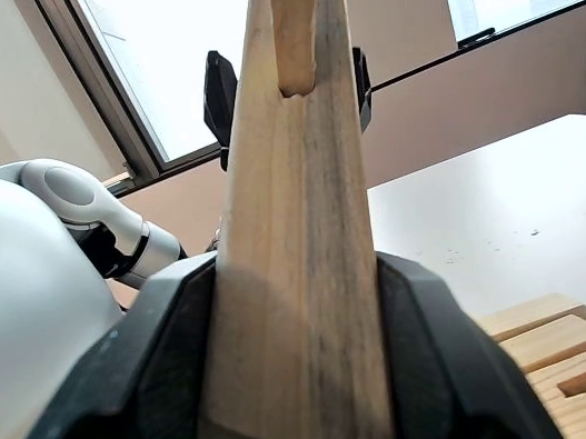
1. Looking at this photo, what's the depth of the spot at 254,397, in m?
About 0.072 metres.
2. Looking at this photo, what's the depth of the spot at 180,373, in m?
About 0.068 metres.
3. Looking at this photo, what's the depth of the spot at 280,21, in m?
About 0.103 metres.
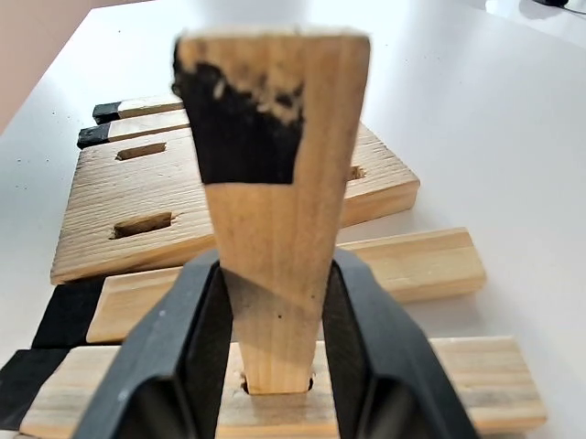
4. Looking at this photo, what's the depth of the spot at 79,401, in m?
About 0.107 metres.
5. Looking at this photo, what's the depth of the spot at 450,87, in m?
About 0.274 metres.
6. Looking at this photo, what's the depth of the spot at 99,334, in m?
About 0.126 metres.
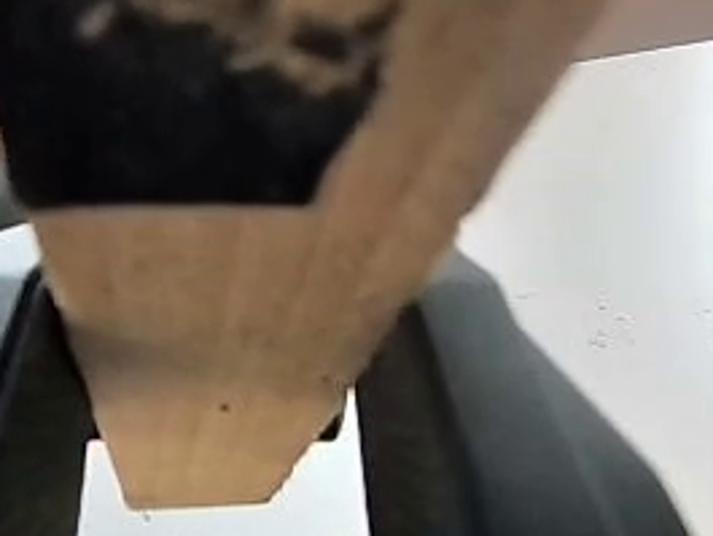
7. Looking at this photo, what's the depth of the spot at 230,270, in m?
About 0.063 metres.
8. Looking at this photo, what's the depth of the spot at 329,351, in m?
About 0.076 metres.
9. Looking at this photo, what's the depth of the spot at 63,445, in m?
About 0.074 metres.
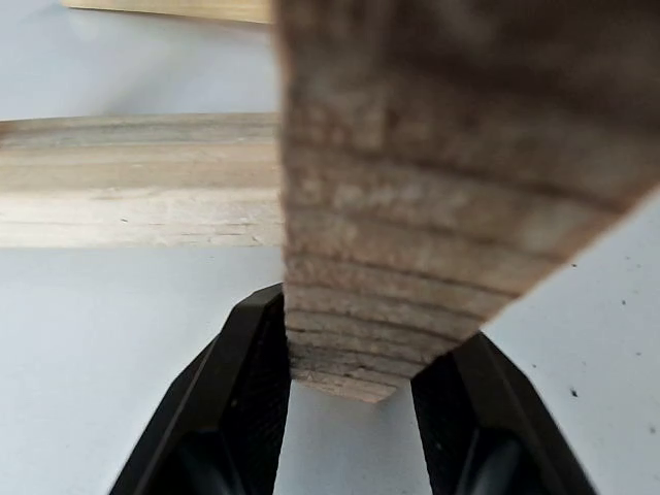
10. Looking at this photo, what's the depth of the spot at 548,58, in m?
About 0.027 metres.
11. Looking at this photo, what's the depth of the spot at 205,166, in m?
About 0.097 metres.
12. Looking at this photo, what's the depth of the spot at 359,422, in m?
About 0.085 metres.
